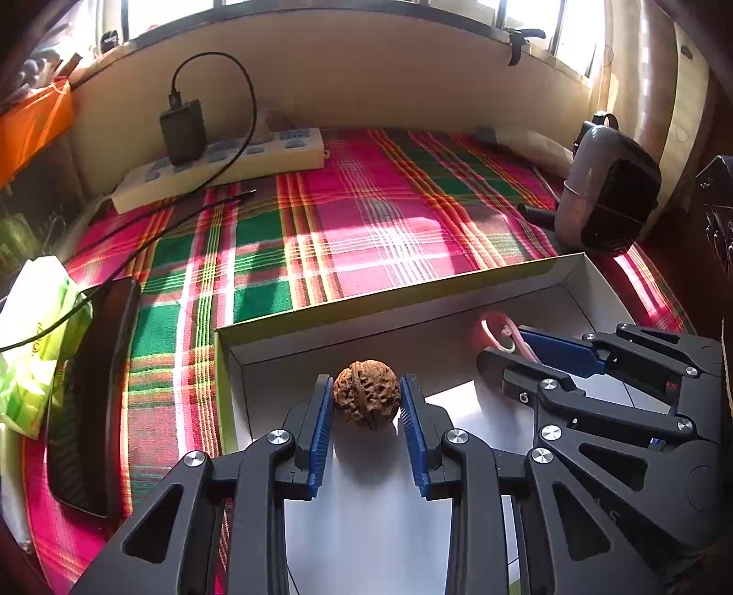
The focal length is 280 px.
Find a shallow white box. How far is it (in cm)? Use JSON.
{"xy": [403, 293], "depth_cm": 13.0}
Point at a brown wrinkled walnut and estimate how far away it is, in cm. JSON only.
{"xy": [367, 392], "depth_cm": 10.7}
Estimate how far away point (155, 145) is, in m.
0.26
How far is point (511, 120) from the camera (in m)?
0.37
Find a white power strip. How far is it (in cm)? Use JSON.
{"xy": [220, 165], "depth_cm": 22.9}
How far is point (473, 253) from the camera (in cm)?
20.0
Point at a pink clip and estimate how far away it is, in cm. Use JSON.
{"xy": [497, 332], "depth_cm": 13.9}
